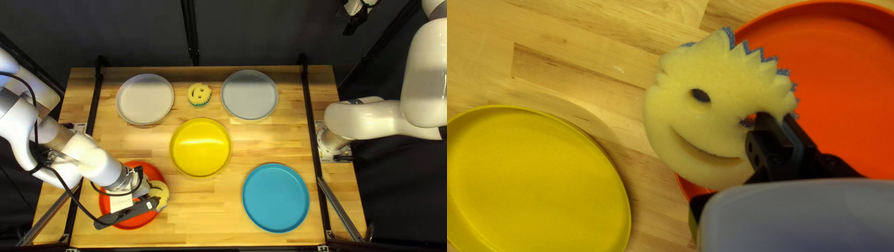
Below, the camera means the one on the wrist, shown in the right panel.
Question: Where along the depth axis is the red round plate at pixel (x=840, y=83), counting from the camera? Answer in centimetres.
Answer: approx. 23.6cm

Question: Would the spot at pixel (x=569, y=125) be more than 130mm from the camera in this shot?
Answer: yes

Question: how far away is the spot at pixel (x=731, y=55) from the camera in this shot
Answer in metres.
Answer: approx. 0.132m

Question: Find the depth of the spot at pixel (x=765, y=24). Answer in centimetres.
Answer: approx. 21.7cm

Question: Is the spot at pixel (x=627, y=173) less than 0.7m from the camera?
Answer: yes

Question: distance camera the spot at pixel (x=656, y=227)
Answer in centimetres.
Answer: approx. 31.1cm

